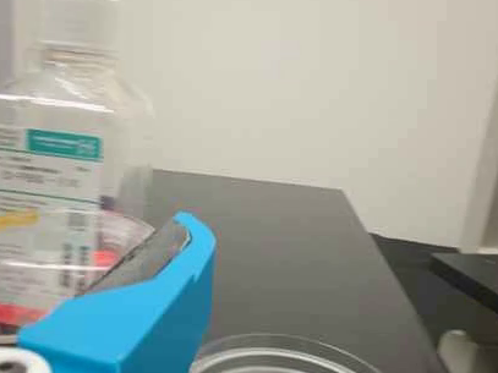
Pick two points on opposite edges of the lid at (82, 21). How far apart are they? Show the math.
Physical size ~ 3.5 cm
Endpoints: (41, 18), (115, 25)
Size in the image = sqrt((115 - 41)**2 + (25 - 18)**2) = 74 px
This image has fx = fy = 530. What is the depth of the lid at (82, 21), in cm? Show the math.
Depth = focal length * physical size / size in the image = 530 * 3.5 / 74 = 25.1 cm
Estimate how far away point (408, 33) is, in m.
0.983
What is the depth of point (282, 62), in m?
1.017
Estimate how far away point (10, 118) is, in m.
0.247
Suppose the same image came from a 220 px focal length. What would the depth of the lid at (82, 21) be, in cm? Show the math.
Depth = focal length * physical size / size in the image = 220 * 3.5 / 74 = 10.4 cm
